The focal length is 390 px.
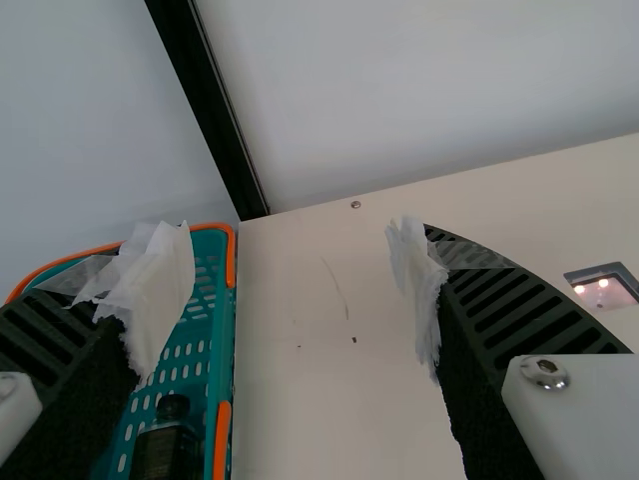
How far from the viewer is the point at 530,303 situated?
0.275 feet

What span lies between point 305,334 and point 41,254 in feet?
1.639

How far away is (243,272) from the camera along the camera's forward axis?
1.656ft

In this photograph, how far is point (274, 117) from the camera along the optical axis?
524 millimetres

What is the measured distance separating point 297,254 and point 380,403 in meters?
0.215

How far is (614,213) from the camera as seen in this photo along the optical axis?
46.6cm

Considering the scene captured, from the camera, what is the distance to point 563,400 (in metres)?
0.059

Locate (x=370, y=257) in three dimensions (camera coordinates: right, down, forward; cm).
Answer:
(6.3, 3.0, 48.3)

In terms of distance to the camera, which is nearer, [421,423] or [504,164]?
[421,423]

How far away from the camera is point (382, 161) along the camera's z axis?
0.588 meters

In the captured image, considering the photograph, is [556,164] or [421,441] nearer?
[421,441]

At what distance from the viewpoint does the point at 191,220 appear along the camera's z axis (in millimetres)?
627

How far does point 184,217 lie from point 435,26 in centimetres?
45.0

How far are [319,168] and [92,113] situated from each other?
1.013ft

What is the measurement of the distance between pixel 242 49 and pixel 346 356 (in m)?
0.373

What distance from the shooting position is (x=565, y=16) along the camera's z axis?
0.479 m

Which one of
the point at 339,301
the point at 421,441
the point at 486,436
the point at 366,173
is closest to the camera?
the point at 486,436

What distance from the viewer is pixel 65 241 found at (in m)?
0.627

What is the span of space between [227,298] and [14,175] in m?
0.386

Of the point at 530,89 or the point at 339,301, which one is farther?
the point at 530,89

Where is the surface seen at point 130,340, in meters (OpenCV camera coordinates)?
(-0.047, 0.027, 0.095)

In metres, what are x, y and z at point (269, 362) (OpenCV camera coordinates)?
(-0.054, 0.137, 0.411)

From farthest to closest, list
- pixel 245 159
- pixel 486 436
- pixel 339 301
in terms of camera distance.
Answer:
pixel 245 159 → pixel 339 301 → pixel 486 436
